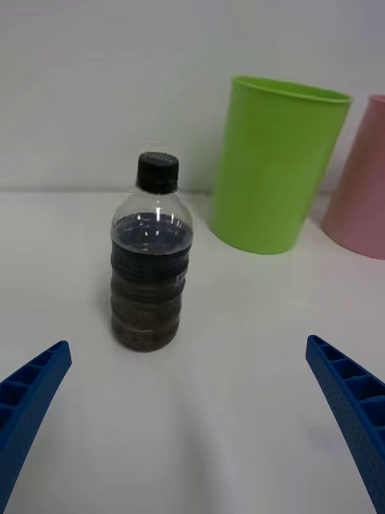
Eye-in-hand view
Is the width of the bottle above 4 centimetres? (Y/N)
Y
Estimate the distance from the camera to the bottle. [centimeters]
about 24.4 centimetres
